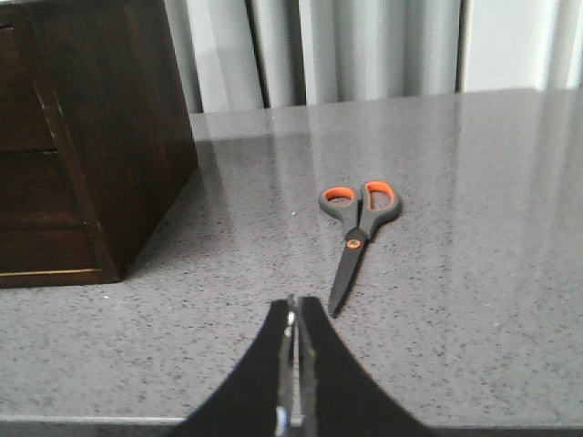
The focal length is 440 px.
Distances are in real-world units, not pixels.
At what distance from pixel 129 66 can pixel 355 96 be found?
463mm

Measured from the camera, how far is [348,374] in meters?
0.078

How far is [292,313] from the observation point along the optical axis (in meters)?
0.102

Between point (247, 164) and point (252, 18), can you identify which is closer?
point (247, 164)

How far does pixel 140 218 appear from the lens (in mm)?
406

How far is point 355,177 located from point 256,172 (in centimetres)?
12.4

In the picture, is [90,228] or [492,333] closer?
[492,333]

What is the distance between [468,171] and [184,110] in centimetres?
33.7

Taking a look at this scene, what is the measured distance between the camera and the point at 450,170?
1.610 feet

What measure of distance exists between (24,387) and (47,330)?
5.2 centimetres

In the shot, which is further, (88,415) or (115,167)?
(115,167)

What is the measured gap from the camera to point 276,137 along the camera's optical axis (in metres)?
0.654

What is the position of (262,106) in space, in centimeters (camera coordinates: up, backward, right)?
(18.3, -79.7, -5.7)

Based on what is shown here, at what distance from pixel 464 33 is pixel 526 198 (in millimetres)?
397

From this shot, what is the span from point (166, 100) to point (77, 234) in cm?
19.9

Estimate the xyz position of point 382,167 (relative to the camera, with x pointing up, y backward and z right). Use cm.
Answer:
(4.8, -51.7, 10.1)

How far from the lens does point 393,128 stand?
0.631 m

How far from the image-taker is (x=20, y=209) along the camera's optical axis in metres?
0.337

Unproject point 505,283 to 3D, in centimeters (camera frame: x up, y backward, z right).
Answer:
(-5.3, -31.8, 14.9)

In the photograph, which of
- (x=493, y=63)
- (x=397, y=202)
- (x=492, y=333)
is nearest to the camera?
(x=492, y=333)

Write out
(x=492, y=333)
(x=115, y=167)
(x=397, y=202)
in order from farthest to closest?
(x=397, y=202) → (x=115, y=167) → (x=492, y=333)

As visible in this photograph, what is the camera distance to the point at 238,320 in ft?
1.025

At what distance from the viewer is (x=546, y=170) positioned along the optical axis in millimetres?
467
